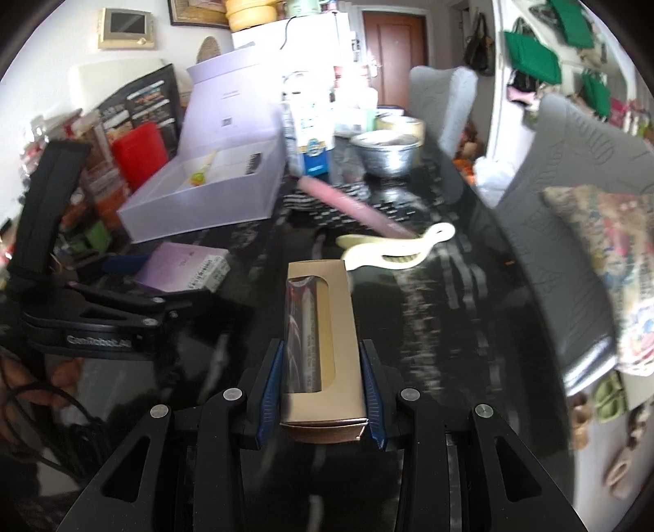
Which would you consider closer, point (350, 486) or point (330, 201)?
point (350, 486)

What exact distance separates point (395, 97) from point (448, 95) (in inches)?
136.26

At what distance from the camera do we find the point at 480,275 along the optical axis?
0.20 m

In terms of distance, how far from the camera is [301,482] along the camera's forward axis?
0.352 ft

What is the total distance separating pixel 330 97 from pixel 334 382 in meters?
0.61

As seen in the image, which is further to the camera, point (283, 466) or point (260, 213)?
point (260, 213)

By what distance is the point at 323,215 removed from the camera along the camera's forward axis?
0.24m

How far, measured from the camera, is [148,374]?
0.524ft

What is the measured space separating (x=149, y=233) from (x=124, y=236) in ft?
0.31

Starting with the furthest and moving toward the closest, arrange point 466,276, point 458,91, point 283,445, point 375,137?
point 458,91, point 375,137, point 466,276, point 283,445

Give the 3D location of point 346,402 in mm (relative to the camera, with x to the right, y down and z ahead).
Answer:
(10, 47, 88)

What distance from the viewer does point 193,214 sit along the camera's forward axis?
0.28m

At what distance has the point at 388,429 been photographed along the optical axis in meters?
0.07

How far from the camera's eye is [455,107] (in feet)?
1.39

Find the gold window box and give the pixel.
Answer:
(321, 348)

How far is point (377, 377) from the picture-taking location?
88 millimetres

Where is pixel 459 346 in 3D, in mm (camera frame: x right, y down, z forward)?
(97, 47, 154)

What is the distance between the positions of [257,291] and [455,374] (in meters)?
0.17
